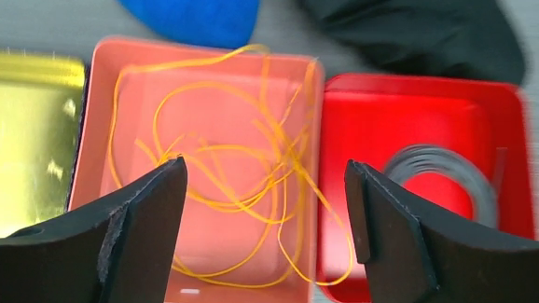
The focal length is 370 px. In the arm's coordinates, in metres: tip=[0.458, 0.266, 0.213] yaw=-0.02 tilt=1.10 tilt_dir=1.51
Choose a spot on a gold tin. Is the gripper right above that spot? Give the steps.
Gold tin: pixel (28, 96)
Where the gripper would land: (255, 194)
Gap right in the image: about -0.208 m
Gap up in the image: about 0.084 m
Image right, in the arm's axes = (cos(yaw), sin(yaw)) = (cos(-0.02), sin(-0.02)) = (1.000, -0.020)
Image up, in the arm's axes = (-sin(yaw), cos(yaw)) = (0.020, 1.000)
Move = gap right * image right + gap up * image up = -0.208 * (1.000, -0.020) + 0.084 * (0.020, 1.000) = (-0.206, 0.088) m
Target = tip + move = (0.458, 0.266) + (-0.206, 0.088) = (0.252, 0.354) m
Distance to move = sqrt((-0.206)^2 + 0.088^2) = 0.224 m
Lined up (within 0.02 m)? 0.224 >= 0.02, so no
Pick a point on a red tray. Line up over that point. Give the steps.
Red tray: pixel (375, 115)
Where the gripper would land: (255, 194)
Gap right in the image: about 0.116 m
Gap up in the image: about 0.078 m
Image right, in the arm's axes = (cos(yaw), sin(yaw)) = (cos(-0.02), sin(-0.02)) = (1.000, -0.020)
Image up, in the arm's axes = (-sin(yaw), cos(yaw)) = (0.020, 1.000)
Move = gap right * image right + gap up * image up = 0.116 * (1.000, -0.020) + 0.078 * (0.020, 1.000) = (0.118, 0.076) m
Target = tip + move = (0.458, 0.266) + (0.118, 0.076) = (0.576, 0.342) m
Distance to move = sqrt(0.118^2 + 0.076^2) = 0.140 m
Lined up already (within 0.02 m)? 0.140 >= 0.02, so no
